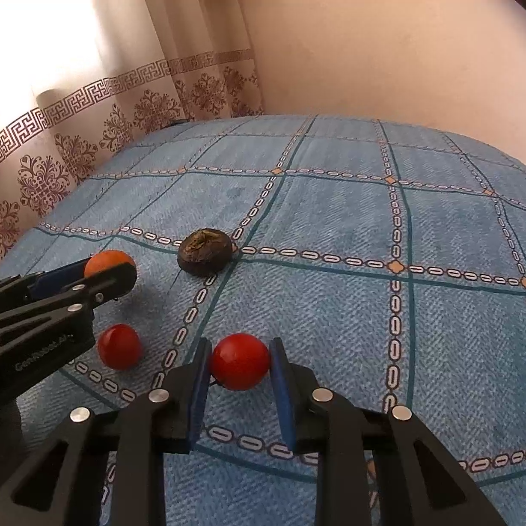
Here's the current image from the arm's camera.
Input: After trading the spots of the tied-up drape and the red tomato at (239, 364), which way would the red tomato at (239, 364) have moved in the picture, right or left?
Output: Left.
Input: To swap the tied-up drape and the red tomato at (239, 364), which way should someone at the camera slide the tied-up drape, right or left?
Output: Right.
